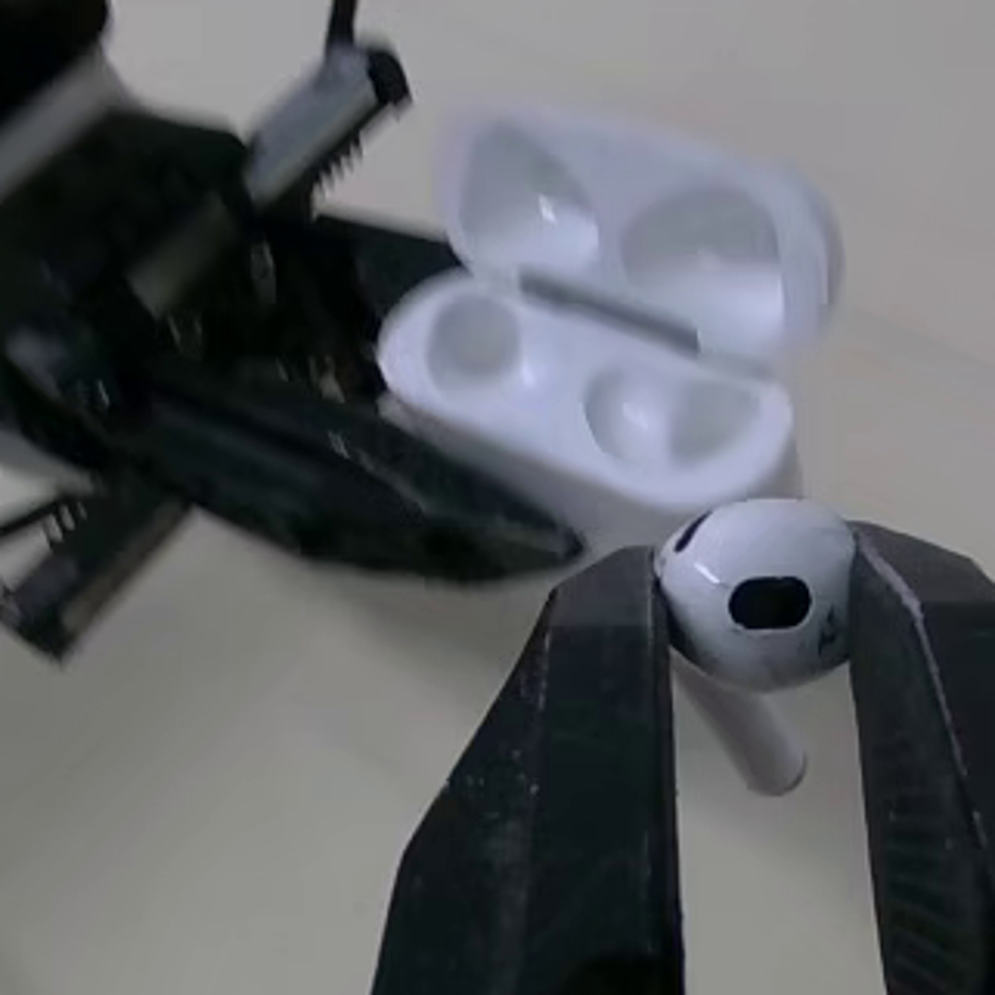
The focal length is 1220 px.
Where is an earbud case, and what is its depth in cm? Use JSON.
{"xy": [636, 296], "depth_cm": 13.7}
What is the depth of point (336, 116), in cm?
19.0
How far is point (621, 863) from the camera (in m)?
0.062
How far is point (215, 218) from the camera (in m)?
0.174
